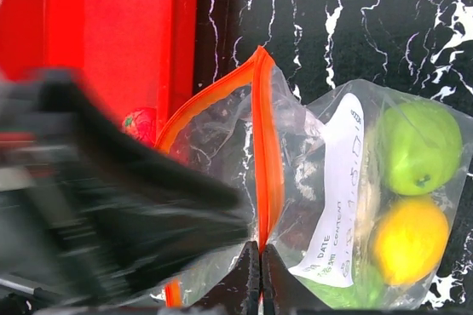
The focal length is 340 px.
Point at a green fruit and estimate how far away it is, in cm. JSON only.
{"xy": [410, 171], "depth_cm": 29.9}
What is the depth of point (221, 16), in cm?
39.3
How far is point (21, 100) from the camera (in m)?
0.129
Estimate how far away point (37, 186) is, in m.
0.128
